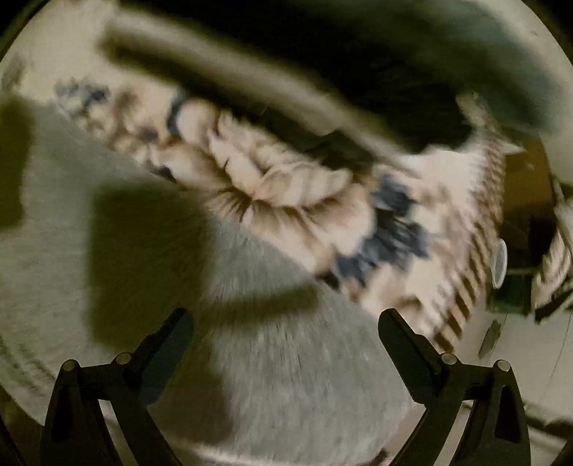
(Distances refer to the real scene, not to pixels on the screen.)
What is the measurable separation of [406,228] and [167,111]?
0.774 feet

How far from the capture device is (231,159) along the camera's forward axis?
15.6cm

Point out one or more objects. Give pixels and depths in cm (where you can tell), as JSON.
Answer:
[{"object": "grey pants", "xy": [280, 364]}, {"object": "floral bedspread", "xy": [287, 187], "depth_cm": 16.8}]

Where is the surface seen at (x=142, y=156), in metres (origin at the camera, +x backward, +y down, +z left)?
(-0.138, -0.058, 0.107)

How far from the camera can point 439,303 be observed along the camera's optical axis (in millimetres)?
223

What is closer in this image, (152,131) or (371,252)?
(152,131)

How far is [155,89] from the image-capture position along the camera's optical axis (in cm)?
13.0

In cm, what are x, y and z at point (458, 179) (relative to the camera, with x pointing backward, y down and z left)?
(-23.8, -7.6, -23.4)

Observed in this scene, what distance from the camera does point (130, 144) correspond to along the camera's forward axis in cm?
13.3

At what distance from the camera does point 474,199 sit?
253 mm

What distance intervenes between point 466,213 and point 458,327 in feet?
0.55

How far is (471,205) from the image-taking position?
24.9cm

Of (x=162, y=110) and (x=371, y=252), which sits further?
(x=371, y=252)

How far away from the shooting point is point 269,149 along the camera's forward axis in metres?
0.16

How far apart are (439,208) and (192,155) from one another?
10.19 inches

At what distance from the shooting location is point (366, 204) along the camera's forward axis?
18.9 cm

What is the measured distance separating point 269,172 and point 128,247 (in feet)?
0.38
